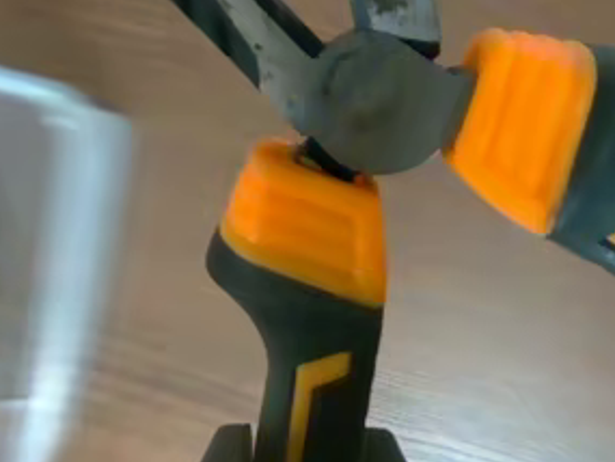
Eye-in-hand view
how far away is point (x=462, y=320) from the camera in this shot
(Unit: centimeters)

34.2 centimeters.

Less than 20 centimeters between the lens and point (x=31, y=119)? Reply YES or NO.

NO.

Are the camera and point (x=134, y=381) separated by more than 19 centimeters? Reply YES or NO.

YES.

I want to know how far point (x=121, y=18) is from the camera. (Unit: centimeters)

32.1 centimeters.

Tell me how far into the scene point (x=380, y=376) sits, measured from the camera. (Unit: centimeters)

34.7 centimeters.

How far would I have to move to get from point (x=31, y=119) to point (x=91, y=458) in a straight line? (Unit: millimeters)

172 millimeters.

